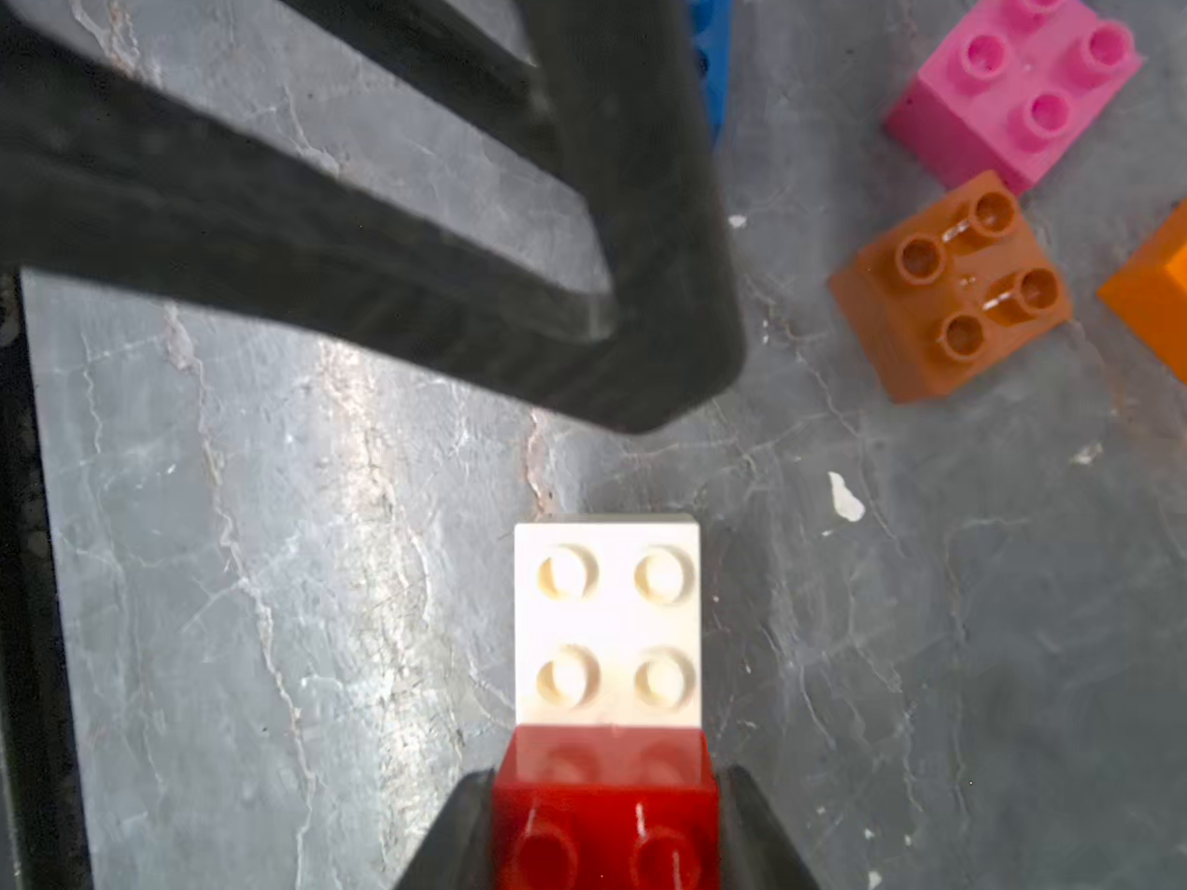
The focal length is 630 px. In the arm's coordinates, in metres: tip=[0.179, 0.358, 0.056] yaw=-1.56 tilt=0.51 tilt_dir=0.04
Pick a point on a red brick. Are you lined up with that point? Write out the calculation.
Red brick: pixel (602, 865)
Spot straight below the gripper: (605, 802)
Error right in the picture ≈ 0.000 m
Error up in the picture ≈ -0.004 m
Picture right, in the arm's axes = (cos(yaw), sin(yaw)) = (cos(-1.56), sin(-1.56)) = (0.011, -1.000)
Picture up, in the arm's axes = (-sin(yaw), cos(yaw)) = (1.000, 0.011)
Move = error right × picture right + error up × picture up = 0.000 × (0.011, -1.000) + (-0.004) × (1.000, 0.011) = (-0.004, 0.000) m
Goal = tip + move = (0.179, 0.358) + (-0.004, 0.000) = (0.175, 0.358) m
Distance to move = √((-0.004)² + 0.000²) = 0.004 m
Lined up (within 0.02 m)? 0.004 < 0.02, so yes
